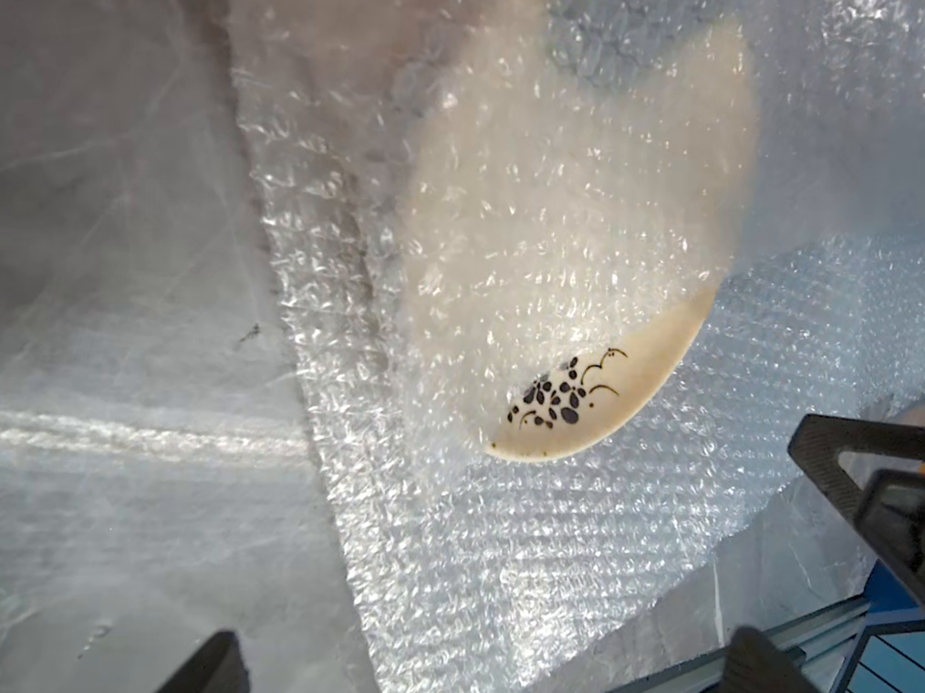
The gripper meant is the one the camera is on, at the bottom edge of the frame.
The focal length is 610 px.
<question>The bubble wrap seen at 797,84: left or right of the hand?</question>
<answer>Right.</answer>
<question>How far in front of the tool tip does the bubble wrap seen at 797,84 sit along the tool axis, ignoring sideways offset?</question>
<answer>Approx. 164 mm.</answer>
